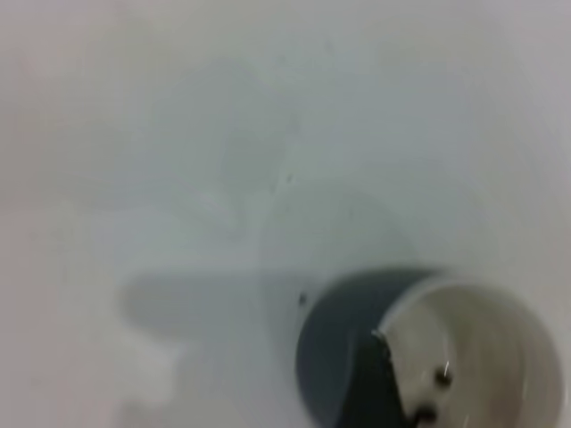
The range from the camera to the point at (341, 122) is 29.1 cm.
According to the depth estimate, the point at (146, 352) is 24.8 cm from the camera.
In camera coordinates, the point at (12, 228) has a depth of 24.1 cm.
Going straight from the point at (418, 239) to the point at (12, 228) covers 19.9 cm.
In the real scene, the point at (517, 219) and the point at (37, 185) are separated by 25.3 cm, point to point.
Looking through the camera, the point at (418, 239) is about 29.2 cm away.
